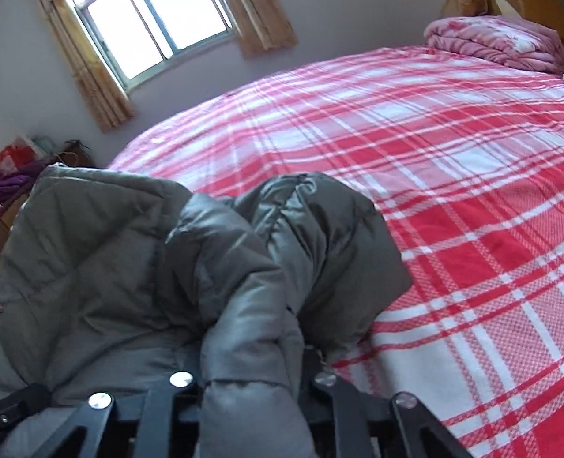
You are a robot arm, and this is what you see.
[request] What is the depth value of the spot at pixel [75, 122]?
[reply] The distance between the lens and the spot at pixel [75, 122] is 164.8 cm.
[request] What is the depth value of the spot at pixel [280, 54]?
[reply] The distance between the lens and the spot at pixel [280, 54] is 167.9 cm.
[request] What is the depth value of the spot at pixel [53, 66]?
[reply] The distance between the lens and the spot at pixel [53, 66] is 130.5 cm.
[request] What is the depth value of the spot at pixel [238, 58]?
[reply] The distance between the lens and the spot at pixel [238, 58] is 167.9 cm.
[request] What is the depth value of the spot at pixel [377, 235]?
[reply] The distance between the lens and the spot at pixel [377, 235] is 13.1 cm.
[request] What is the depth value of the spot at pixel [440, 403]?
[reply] The distance between the lens and the spot at pixel [440, 403] is 8.7 cm.
